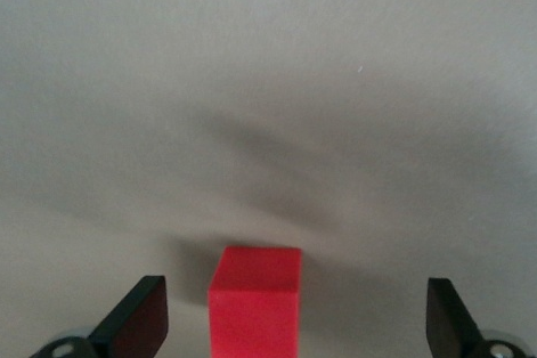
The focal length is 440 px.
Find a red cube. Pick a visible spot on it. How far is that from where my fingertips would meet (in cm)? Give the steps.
Where the fingertips would meet: pixel (297, 306), depth ≈ 16.4 cm
Red cube: pixel (254, 307), depth ≈ 16.4 cm
Ahead = object depth − fingertip depth = 16.4 − 16.4 = 0.0 cm
Right of the fingertips ≈ -1.6 cm
Down from the fingertips ≈ 0.0 cm
Straight-line distance = √(ahead² + right² + down²) = √(0.0² + (-1.6)² + 0.0²) = 1.6 cm
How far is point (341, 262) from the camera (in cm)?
19.7
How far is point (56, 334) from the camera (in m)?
0.205
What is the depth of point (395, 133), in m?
0.181
